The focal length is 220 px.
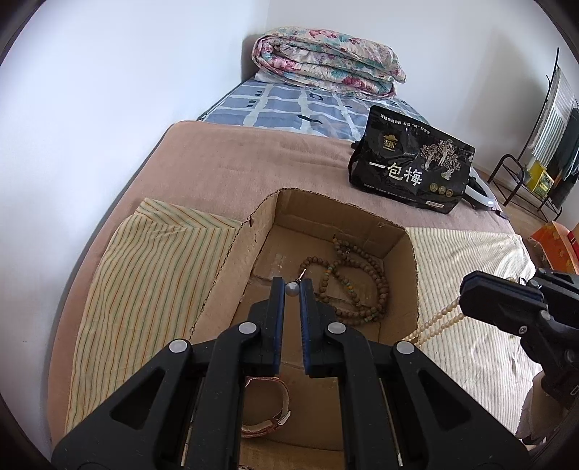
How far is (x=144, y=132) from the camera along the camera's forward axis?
0.331 meters

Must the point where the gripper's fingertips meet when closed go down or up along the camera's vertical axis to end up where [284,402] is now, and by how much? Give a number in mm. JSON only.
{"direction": "down", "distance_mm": 114}

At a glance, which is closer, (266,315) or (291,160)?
(266,315)

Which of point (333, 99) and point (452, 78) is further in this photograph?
point (452, 78)

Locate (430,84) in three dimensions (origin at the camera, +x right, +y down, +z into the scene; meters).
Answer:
(1.039, -1.067, 1.147)

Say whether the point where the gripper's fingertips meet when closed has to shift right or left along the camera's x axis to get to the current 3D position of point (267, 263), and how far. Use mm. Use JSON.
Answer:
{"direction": "left", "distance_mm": 25}

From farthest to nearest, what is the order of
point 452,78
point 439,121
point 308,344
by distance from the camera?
1. point 439,121
2. point 452,78
3. point 308,344

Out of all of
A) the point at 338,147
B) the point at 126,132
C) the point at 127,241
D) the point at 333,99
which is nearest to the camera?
the point at 127,241

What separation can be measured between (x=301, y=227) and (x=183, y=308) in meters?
0.168

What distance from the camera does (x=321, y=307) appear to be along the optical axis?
93 mm

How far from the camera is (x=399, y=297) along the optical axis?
0.210 metres

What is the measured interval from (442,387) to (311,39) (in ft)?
3.581

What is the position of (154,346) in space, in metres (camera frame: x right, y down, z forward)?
(-0.133, 0.116, 0.167)

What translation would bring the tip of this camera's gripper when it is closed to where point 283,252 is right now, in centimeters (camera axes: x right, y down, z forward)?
(-0.8, -0.6, 12.7)

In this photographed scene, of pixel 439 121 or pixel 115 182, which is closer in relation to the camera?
pixel 115 182

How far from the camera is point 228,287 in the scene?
186 millimetres

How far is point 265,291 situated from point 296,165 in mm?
256

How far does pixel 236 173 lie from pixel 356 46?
897mm

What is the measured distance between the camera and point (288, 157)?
0.419 meters

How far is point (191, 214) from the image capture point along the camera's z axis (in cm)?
27.9

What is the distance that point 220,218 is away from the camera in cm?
28.3

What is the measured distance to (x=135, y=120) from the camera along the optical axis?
0.294 m

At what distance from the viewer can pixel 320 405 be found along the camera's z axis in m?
0.155

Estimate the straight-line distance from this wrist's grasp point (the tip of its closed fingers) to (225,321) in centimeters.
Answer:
9.5

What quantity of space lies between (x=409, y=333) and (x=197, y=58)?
700 millimetres

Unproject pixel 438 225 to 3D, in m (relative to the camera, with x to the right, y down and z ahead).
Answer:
(0.281, -0.005, 0.359)

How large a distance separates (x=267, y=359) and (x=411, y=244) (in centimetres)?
21.2
